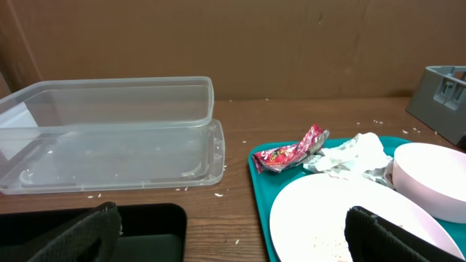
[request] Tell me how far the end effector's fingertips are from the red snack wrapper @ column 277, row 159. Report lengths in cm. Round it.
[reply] About 28 cm.
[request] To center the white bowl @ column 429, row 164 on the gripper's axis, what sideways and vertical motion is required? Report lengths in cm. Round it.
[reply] Aligning the claw with the white bowl @ column 429, row 164 in the gripper's frame takes 29 cm right and 12 cm down.
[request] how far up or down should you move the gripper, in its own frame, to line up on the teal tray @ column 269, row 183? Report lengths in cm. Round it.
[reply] The up/down move of the end effector in its own frame that lines it up with the teal tray @ column 269, row 183 is 15 cm down.
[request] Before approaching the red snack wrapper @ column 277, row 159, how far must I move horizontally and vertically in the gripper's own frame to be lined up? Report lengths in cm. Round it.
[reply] The sideways and vertical offset from the gripper's axis to the red snack wrapper @ column 277, row 159 is 7 cm right and 13 cm down.
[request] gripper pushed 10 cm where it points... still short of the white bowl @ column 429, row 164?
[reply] yes
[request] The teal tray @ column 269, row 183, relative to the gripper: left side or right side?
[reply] The answer is right.
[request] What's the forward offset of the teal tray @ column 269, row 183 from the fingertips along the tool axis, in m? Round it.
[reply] Close to 0.21 m.
